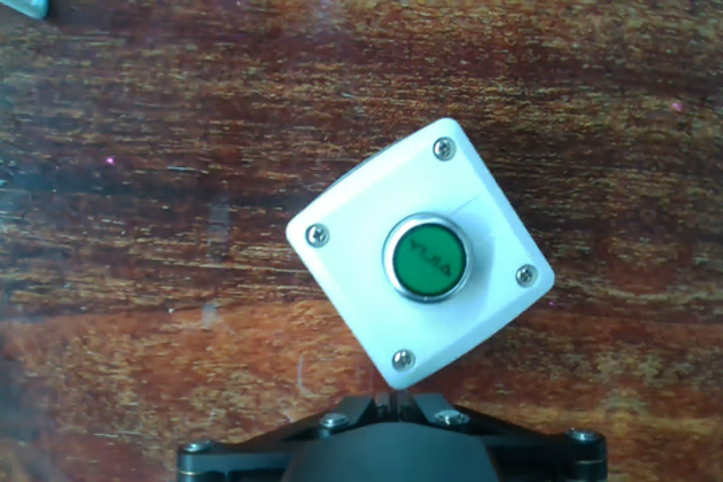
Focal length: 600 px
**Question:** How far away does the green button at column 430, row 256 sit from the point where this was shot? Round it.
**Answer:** 0.19 m

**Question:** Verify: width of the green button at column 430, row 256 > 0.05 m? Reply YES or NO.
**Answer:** NO

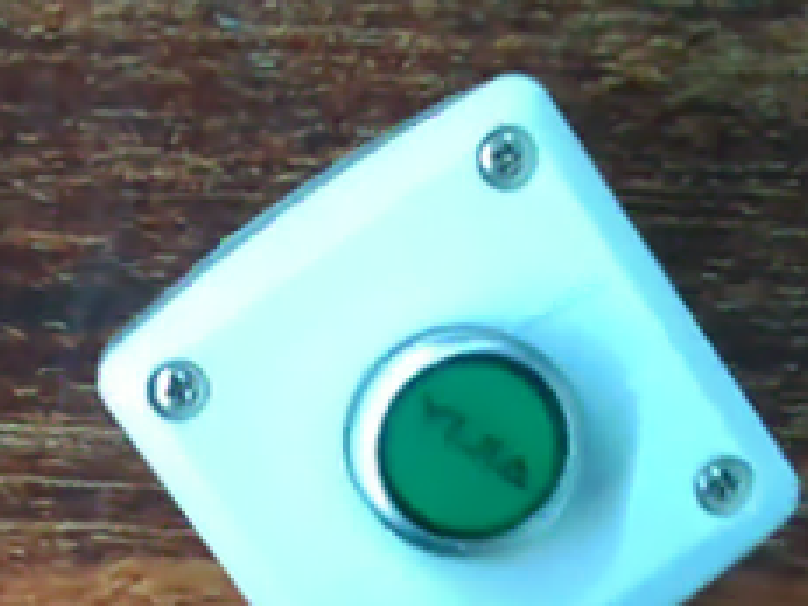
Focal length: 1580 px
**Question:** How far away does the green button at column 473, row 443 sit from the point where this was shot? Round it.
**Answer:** 0.20 m

